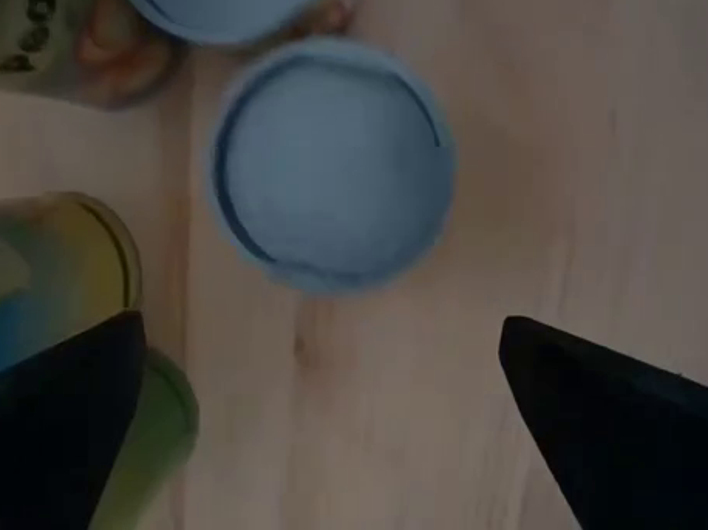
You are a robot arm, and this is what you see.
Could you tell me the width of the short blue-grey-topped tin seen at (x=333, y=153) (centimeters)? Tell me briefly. Roughly 6.4 cm.
